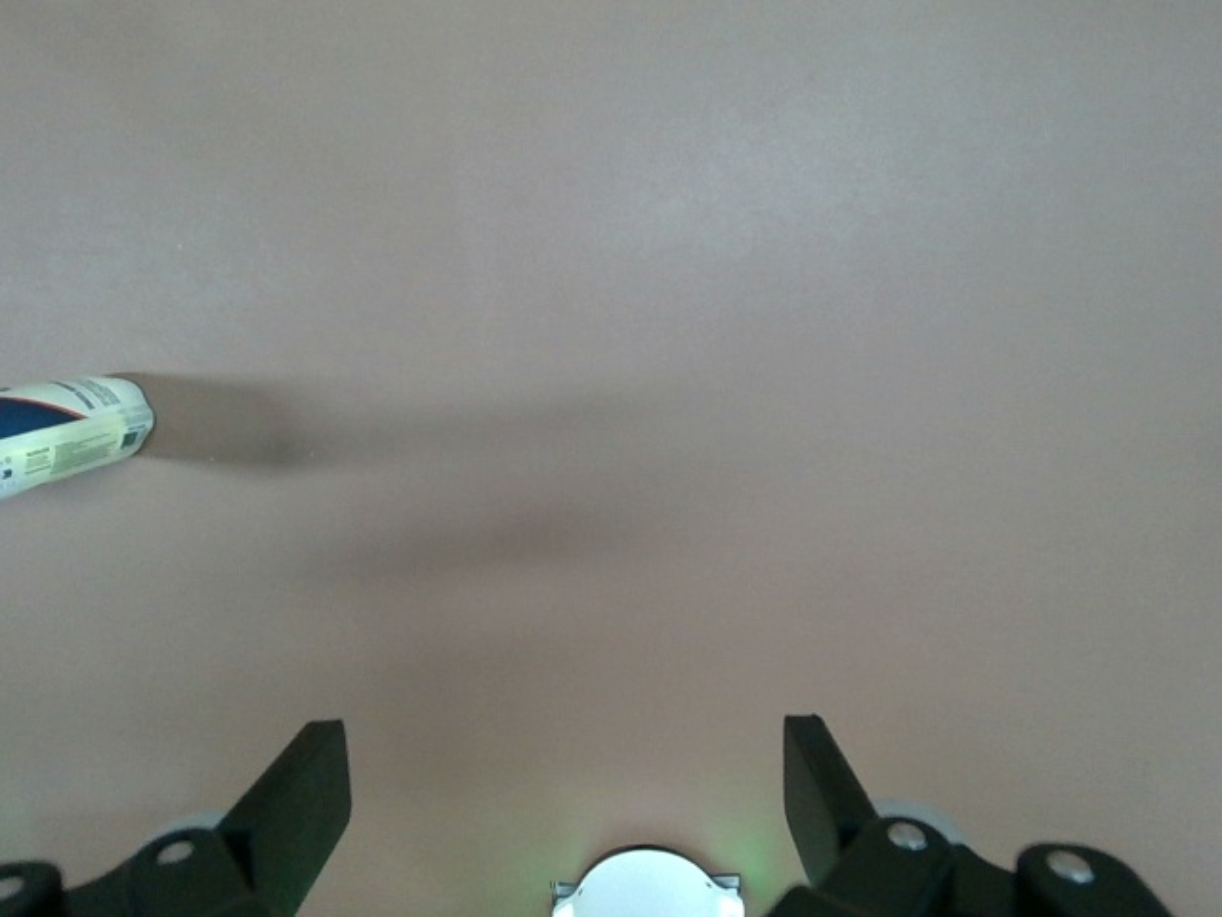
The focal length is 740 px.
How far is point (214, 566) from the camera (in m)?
0.67
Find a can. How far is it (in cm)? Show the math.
Position in the image: (65, 434)
Opposite edges: (53, 383), (82, 470)
Apparent size = sqrt((82 - 53)^2 + (470 - 383)^2) = 92 px
Physical size ≈ 7.0 cm
Distance from the camera = focal length * physical size / apparent size = 740 * 7.0 / 92 = 56.3 cm
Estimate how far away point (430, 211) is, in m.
0.59
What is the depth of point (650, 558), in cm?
64.7
